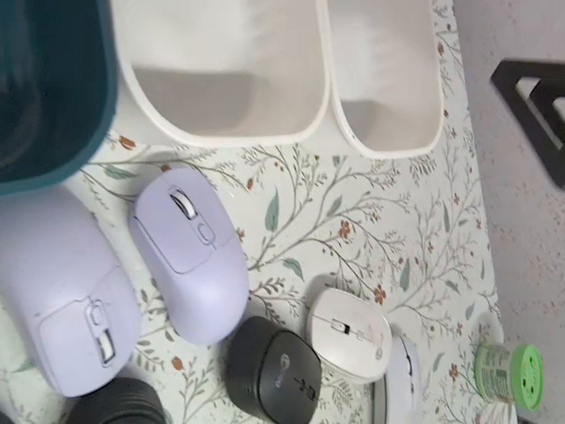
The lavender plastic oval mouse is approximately 2.3 inches in width.
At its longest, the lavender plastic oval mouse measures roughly 4.2 inches.
